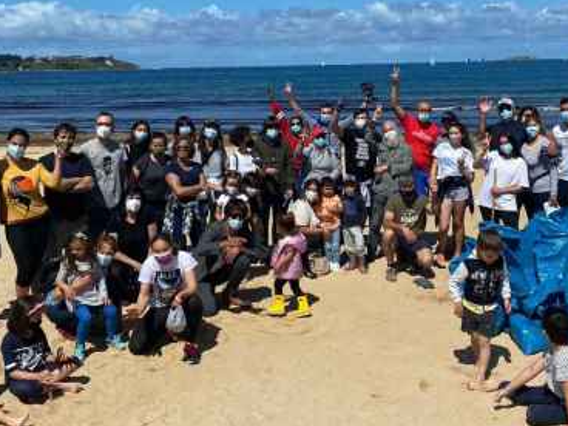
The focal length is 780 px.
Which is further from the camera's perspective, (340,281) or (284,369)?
(340,281)

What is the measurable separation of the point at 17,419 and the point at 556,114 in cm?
3256

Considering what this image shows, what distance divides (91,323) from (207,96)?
177 feet

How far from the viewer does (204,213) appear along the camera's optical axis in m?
8.86

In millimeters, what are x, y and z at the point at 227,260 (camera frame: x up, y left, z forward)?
(-484, 575, 8098)

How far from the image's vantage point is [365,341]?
7.29 metres

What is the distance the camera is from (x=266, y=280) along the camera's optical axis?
925 cm

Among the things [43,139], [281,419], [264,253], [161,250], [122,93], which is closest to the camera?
[281,419]

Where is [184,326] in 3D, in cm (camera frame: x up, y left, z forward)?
(-102, 89, 707)

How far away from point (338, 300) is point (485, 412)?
280 centimetres

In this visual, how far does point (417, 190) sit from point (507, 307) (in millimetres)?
3541

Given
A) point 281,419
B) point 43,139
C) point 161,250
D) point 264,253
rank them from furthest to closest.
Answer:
point 43,139, point 264,253, point 161,250, point 281,419

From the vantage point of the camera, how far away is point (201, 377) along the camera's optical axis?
21.8 feet

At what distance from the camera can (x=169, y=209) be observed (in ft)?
27.8

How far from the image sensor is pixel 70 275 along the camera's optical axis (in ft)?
23.5

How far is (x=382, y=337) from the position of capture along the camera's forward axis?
7371 millimetres

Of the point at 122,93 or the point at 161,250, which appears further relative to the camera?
the point at 122,93

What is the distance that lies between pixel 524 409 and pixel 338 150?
4.93 metres

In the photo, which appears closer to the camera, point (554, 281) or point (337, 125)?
point (554, 281)

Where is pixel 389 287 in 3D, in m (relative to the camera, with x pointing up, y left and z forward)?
(-0.84, -1.19, 8.70)

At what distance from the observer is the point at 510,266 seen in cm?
736

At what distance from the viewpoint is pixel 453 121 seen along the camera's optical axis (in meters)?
9.19

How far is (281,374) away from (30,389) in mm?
1993
